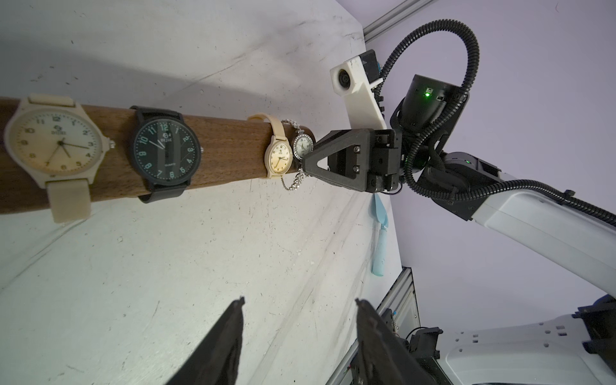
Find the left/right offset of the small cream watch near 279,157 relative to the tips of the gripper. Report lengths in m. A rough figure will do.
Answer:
0.02 metres left
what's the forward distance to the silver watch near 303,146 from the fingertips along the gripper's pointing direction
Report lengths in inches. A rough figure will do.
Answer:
7 inches
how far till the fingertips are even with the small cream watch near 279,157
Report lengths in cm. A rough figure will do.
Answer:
14 centimetres
